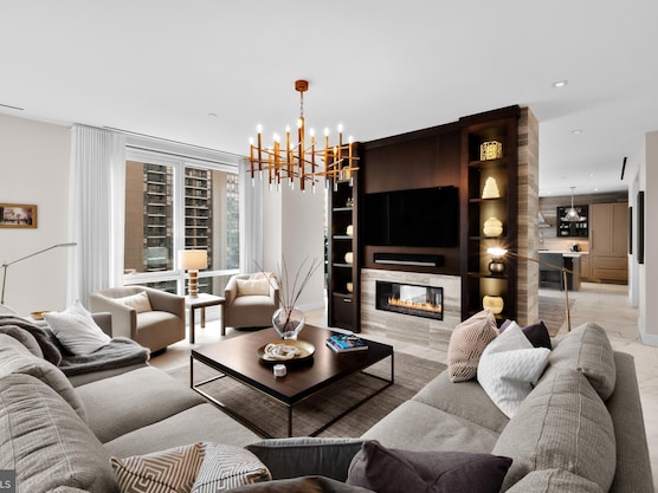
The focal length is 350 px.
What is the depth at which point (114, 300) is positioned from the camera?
3.54 meters

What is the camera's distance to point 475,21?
2.12 meters

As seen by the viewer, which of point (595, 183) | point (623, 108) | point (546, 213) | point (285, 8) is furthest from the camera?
point (546, 213)

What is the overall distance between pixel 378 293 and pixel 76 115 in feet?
13.3

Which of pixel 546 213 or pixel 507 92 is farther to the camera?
pixel 546 213

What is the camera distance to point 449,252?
4181mm

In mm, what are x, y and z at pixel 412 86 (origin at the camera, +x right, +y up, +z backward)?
(707, 1368, -3008)

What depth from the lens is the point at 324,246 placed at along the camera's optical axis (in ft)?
21.4

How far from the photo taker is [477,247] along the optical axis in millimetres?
4068

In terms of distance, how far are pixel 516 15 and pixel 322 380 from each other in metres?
2.48

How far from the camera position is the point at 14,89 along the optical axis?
9.48ft

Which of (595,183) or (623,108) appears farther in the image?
(595,183)

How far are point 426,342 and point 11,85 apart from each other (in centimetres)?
483

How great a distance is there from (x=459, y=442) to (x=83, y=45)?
319cm

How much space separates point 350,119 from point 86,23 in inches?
97.5

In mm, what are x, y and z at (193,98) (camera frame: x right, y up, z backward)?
(-1263, 1371, -3158)

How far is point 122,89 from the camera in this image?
292 centimetres

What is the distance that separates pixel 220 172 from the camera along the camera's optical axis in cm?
554

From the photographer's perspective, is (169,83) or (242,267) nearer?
(169,83)

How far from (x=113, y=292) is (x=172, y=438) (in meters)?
2.98

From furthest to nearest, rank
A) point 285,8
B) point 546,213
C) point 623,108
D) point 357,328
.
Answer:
point 546,213 > point 357,328 > point 623,108 > point 285,8

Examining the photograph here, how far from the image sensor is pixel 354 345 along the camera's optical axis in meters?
2.84

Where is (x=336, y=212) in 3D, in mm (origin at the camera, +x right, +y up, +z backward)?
(103, 515, -5235)
